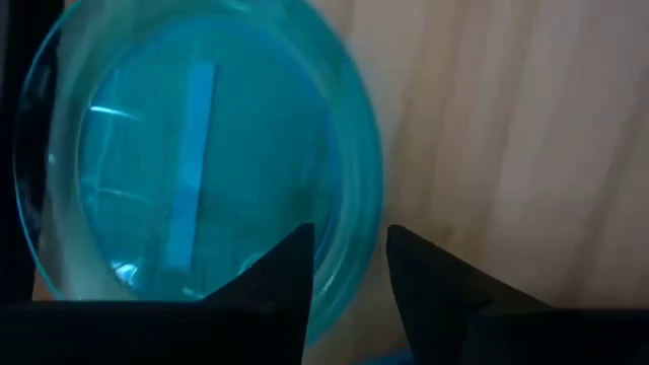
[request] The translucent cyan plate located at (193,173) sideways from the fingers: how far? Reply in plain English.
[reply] With respect to the gripper tips, the lateral displacement of the translucent cyan plate located at (193,173) is 59 mm to the left.
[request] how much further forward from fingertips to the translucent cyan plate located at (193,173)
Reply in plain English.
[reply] The forward offset of the translucent cyan plate located at (193,173) from the gripper's fingertips along the approach axis is 17 mm.
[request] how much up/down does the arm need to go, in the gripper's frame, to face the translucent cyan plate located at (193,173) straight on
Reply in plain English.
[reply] To line the gripper up with the translucent cyan plate located at (193,173) in its own frame, it must move 19 mm up.
